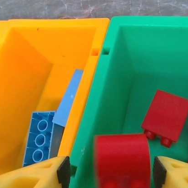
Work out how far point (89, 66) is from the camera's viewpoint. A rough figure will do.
141 mm
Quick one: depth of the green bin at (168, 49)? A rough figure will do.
149 mm
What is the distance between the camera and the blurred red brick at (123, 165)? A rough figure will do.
84 mm
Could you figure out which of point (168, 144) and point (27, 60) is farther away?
point (27, 60)
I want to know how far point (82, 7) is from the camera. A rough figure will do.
287 mm
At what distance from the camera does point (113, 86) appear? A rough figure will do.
146 mm
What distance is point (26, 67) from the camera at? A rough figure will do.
220 mm
